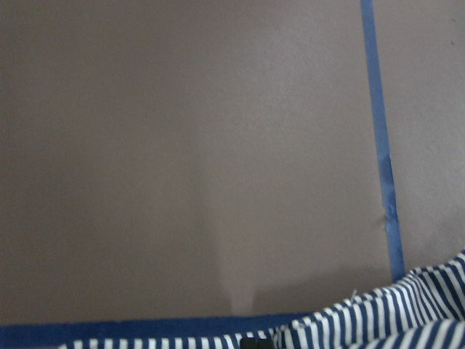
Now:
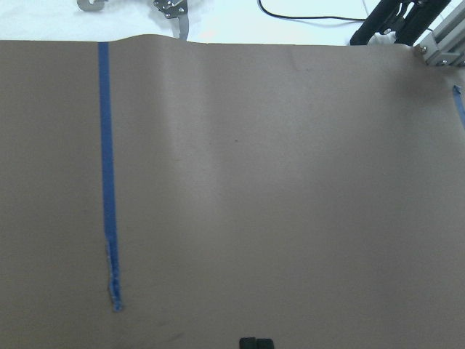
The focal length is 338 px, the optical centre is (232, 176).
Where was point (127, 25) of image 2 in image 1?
out of view
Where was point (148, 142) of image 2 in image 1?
out of view
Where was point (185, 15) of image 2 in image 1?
out of view
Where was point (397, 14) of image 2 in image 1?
out of view
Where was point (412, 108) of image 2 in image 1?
out of view
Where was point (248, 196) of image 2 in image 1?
out of view
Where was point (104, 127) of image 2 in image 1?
out of view
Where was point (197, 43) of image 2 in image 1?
out of view
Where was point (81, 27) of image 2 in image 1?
out of view
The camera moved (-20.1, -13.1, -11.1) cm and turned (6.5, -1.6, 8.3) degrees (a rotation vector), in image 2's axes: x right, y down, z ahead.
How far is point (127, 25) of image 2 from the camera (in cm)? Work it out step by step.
Same point in image 1: out of view, so can't triangulate
Depth by eye ≈ 46.2 cm
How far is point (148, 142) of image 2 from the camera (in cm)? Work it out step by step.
Same point in image 1: out of view, so can't triangulate
Depth by eye ≈ 31.4 cm
